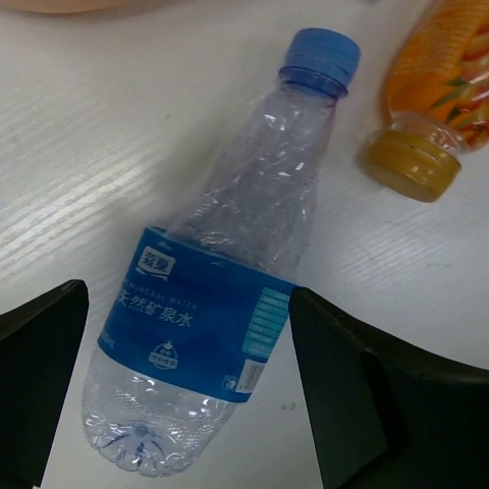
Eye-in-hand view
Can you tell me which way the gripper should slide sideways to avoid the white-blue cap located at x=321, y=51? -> left
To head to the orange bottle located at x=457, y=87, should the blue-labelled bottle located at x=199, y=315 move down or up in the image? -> up
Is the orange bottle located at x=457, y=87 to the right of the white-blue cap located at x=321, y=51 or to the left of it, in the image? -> right
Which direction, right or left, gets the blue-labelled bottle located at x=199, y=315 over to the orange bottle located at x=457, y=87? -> right
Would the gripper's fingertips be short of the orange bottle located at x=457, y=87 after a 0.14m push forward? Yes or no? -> No
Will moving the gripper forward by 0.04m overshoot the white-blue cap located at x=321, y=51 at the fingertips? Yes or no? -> No
